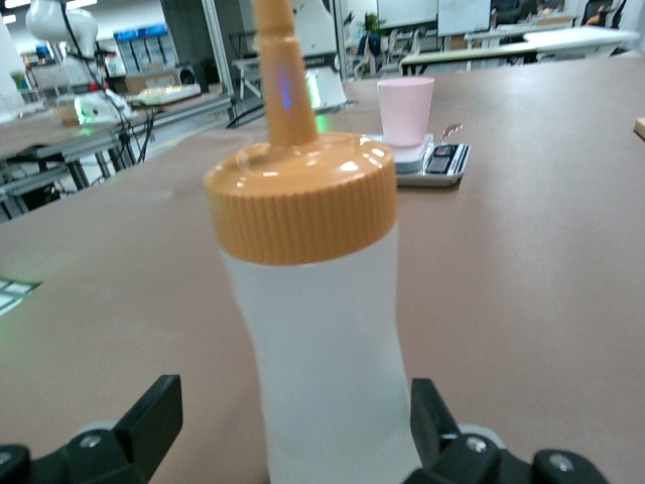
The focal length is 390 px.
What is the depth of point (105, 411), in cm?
23.9
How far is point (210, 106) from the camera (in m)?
1.859
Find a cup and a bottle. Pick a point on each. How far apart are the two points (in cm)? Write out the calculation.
Cup: at (404, 96), depth ≈ 50.1 cm
Bottle: at (303, 202), depth ≈ 8.4 cm
Offset in the image plane ≈ 21.0 cm
Depth offset = 50.1 − 8.4 = 41.7 cm
Total distance = √(offset in the image plane² + depth offset²) = √(21.0² + 41.7²) = 46.7 cm
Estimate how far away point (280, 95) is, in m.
0.095
